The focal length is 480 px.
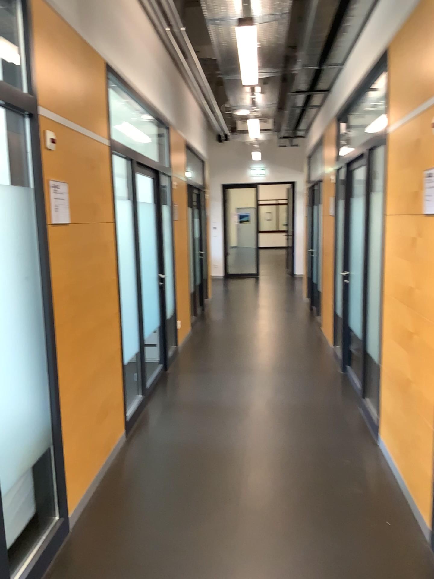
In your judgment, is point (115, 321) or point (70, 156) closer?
point (70, 156)

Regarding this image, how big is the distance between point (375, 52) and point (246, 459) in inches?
121

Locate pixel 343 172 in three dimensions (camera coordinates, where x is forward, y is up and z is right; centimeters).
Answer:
(493, 114, 131)

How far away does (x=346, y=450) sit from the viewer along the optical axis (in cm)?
322

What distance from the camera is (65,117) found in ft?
8.16

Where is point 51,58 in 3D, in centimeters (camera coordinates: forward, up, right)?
(234, 109, -80)

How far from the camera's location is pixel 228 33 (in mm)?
4453

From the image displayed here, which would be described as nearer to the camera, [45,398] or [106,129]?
[45,398]

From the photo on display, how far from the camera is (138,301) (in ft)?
13.1

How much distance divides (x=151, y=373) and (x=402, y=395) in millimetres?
2344

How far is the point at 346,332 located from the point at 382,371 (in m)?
1.82

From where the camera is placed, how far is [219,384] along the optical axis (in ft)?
15.0

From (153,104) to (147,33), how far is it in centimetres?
58

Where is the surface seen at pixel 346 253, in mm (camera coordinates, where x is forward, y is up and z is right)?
(4828, 299, 1303)

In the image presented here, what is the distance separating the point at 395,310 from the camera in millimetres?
2850

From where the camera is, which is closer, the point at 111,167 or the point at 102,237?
the point at 102,237

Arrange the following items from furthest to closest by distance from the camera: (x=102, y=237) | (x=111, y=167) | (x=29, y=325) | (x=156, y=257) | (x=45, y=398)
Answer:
1. (x=156, y=257)
2. (x=111, y=167)
3. (x=102, y=237)
4. (x=45, y=398)
5. (x=29, y=325)

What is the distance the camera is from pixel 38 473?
2414mm

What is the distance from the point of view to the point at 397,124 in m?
2.76

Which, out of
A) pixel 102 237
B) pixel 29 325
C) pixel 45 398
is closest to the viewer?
pixel 29 325

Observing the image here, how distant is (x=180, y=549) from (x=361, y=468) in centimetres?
127

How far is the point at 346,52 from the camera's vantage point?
4195 mm

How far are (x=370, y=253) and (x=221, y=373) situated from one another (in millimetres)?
2009
